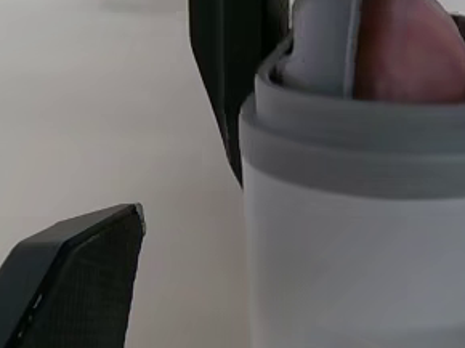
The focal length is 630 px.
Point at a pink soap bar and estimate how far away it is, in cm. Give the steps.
Pixel: (412, 58)
Endpoints: (358, 43), (464, 43)
Size in the image = 464 − 358 = 106 px
Real size ≈ 1.7 cm
Depth = focal length × real size ÷ size in the image = 630 × 1.7 ÷ 106 = 10.1 cm
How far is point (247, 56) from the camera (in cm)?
11.5
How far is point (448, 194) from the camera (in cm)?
8.9
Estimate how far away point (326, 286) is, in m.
0.098
